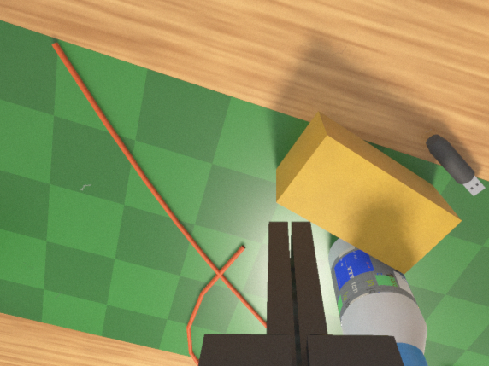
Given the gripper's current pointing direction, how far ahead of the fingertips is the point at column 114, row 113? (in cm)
The point at column 114, row 113 is 11.9 cm ahead.
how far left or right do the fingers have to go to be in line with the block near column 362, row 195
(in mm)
It's 41 mm to the right.
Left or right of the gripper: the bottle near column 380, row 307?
Right!
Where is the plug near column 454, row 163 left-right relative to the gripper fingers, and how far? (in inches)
Around 3.9 in to the right.
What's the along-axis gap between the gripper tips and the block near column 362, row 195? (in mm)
Estimated 78 mm.
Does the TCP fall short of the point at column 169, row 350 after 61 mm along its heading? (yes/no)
Yes.
